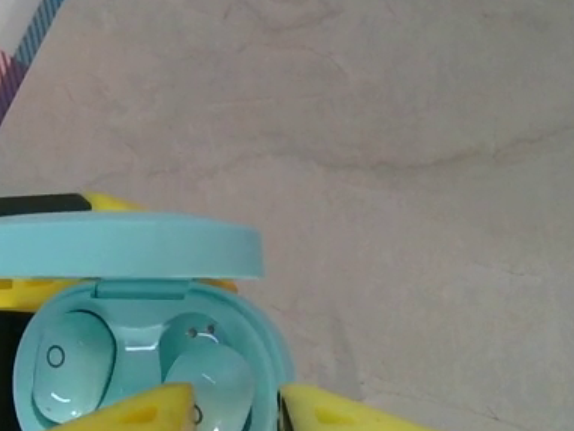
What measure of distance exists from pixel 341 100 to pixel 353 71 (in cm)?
2.3

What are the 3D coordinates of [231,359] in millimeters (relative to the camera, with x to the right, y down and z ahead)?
(-10, 25, 105)

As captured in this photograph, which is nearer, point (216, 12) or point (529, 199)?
point (529, 199)

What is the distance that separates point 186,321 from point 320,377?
0.287 m

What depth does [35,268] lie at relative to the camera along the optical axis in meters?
0.083

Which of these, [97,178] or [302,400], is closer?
[302,400]

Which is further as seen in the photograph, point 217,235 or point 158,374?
point 158,374

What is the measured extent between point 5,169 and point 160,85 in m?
0.198

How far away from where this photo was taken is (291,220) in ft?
1.379

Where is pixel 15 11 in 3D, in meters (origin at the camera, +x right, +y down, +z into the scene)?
(-0.301, -0.227, 0.622)

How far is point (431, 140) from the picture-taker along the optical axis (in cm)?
39.2

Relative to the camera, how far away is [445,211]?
0.376 m

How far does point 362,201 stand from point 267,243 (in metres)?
0.074

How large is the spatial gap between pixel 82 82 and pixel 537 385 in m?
0.456

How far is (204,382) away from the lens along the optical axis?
102mm

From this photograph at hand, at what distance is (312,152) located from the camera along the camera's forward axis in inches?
16.82

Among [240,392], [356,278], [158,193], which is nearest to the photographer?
[240,392]

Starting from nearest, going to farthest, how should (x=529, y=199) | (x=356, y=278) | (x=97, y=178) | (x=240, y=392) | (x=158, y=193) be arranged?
(x=240, y=392), (x=529, y=199), (x=356, y=278), (x=158, y=193), (x=97, y=178)

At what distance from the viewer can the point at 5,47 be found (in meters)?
0.628

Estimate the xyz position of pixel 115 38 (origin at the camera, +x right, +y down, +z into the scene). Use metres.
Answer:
(-0.166, -0.171, 0.552)

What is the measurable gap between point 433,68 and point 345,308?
0.170 metres

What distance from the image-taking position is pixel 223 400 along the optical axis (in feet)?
0.334

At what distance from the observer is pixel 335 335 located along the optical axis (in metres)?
0.386
